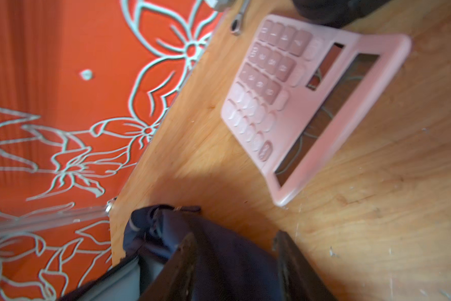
how much do we translate the arm in the plane normal to the approach direction to target the flat pink calculator at (303, 101)
[inches] Answer in JSON. Count right and down as positive.
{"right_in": 2.1, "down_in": -2.1}
How far forward until the jaws are level with the flat pink calculator at (303, 101)? [inches] Answer in JSON.
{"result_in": 2.8}
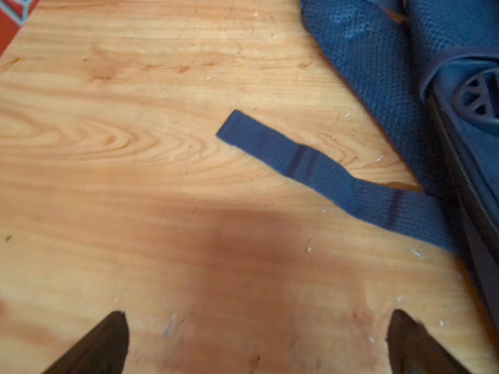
how much do we translate the arm in the plane normal to the approach direction to target the loose strap at (323, 180)
[inches] Answer in JSON. Use signs: + is right and down.
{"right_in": 1.8, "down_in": -0.2}
How far forward until the jaws are level with the loose strap at (323, 180)? [inches] Answer in JSON.
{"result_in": 3.6}
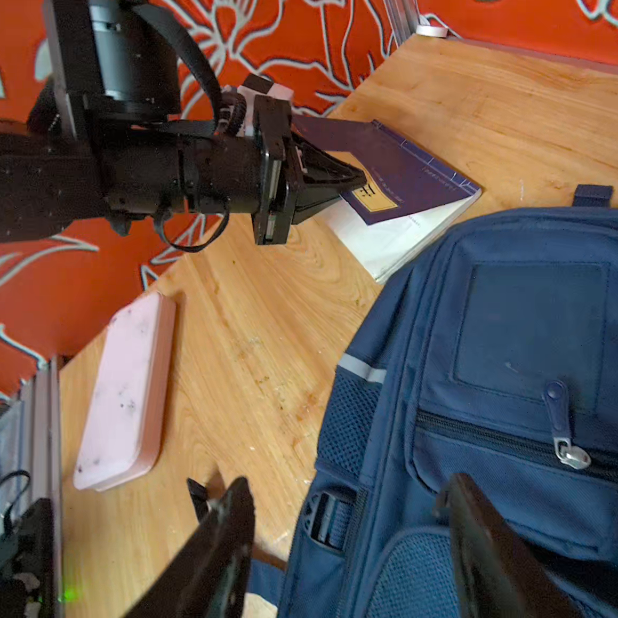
how much do we translate the arm in the plane normal to the approach direction to target the purple book at (405, 166)
[inches] Answer in JSON. Positive means right and down.
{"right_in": 2.6, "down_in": -0.7}
How far forward until the jaws are level with the purple book at (405, 166)? [inches] Answer in JSON.
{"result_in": 13.9}
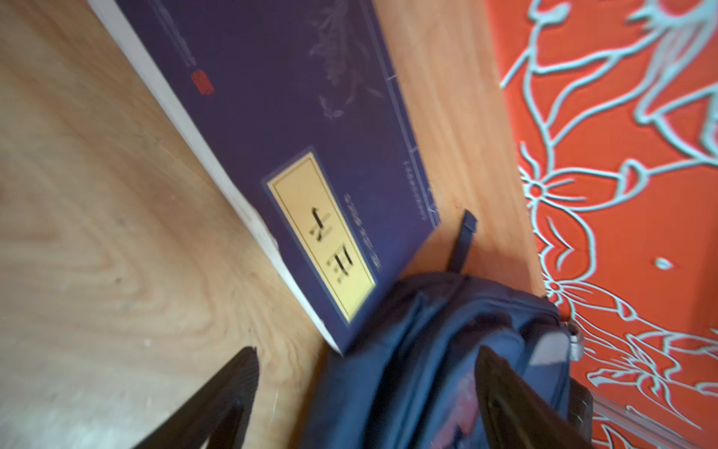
how much do we translate the arm in the plane normal to the approach direction to target the purple book at (291, 136)
[inches] Answer in JSON. Positive means right and down.
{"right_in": -1.4, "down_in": -2.5}
How far forward until the jaws are level with the purple book at (291, 136)? [inches] Answer in JSON.
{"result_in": 2.7}
